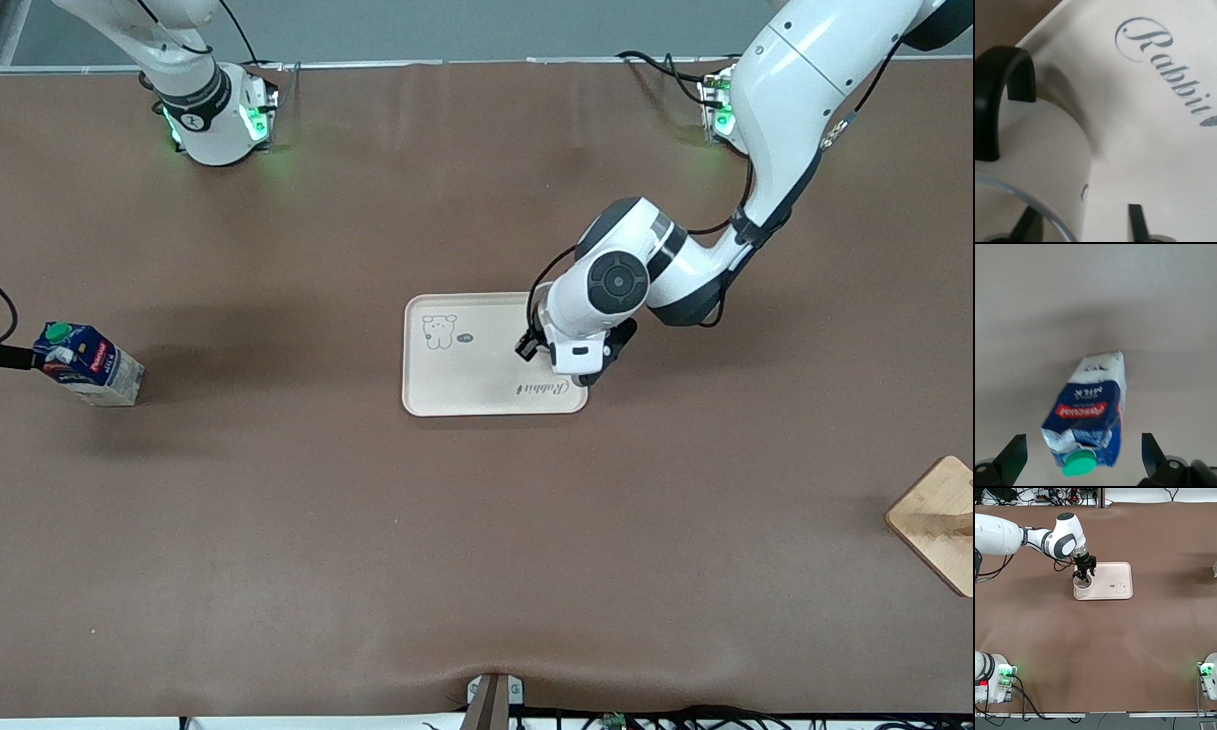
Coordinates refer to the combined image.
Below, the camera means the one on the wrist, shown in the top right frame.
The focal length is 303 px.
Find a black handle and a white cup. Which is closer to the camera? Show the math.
Black handle: at (992, 106), depth ≈ 11.1 cm
White cup: at (1039, 153), depth ≈ 13.4 cm
Compare the depths: 11.1 < 13.4
Closer to the camera: black handle
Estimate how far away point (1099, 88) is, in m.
0.181
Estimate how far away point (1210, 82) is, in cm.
17.5
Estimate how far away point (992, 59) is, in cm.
12.0
